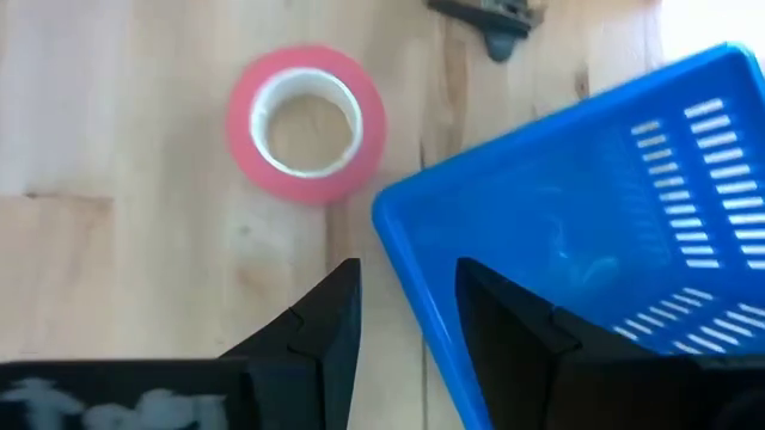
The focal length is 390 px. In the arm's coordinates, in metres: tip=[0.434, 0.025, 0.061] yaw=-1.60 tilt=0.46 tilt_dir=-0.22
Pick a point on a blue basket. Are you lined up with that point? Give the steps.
Blue basket: at (601, 204)
Where the gripper would land: (412, 276)
Offset right in the image: about 0.105 m
Offset up in the image: about 0.030 m
Image right, in the arm's axes = (cos(yaw), sin(yaw)) = (cos(-1.60), sin(-1.60)) = (-0.029, -1.000)
Image up, in the arm's axes = (-sin(yaw), cos(yaw)) = (1.000, -0.029)
Move = offset right * image right + offset up * image up = 0.105 * (-0.029, -1.000) + 0.030 * (1.000, -0.029) = (0.027, -0.106) m
New position = tip + move = (0.434, 0.025) + (0.027, -0.106) = (0.461, -0.081) m
Length of the move = sqrt(0.027^2 + (-0.106)^2) = 0.109 m
Lined up (within 0.02 m)? 0.109 >= 0.02, so no
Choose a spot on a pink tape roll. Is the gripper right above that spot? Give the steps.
Pink tape roll: at (299, 71)
Where the gripper would land: (412, 276)
Offset right in the image: about -0.039 m
Offset up in the image: about 0.077 m
Image right, in the arm's axes = (cos(yaw), sin(yaw)) = (cos(-1.60), sin(-1.60)) = (-0.029, -1.000)
Image up, in the arm's axes = (-sin(yaw), cos(yaw)) = (1.000, -0.029)
Move = offset right * image right + offset up * image up = -0.039 * (-0.029, -1.000) + 0.077 * (1.000, -0.029) = (0.078, 0.037) m
New position = tip + move = (0.434, 0.025) + (0.078, 0.037) = (0.512, 0.062) m
Length of the move = sqrt(0.078^2 + 0.037^2) = 0.086 m
Lined up (within 0.02 m)? 0.086 >= 0.02, so no
